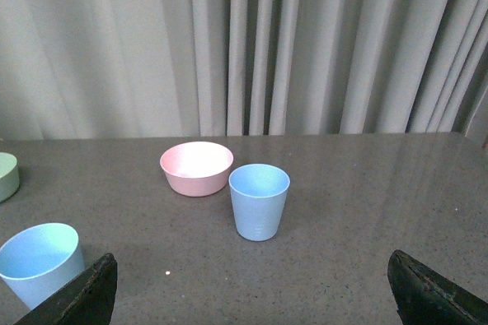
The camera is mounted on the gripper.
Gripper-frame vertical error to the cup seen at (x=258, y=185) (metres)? down by 0.156
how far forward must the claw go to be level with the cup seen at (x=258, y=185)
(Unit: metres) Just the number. 0.320
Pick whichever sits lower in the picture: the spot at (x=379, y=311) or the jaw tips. the spot at (x=379, y=311)
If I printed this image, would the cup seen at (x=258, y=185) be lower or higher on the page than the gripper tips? higher
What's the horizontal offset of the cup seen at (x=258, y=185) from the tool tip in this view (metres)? right by 0.038
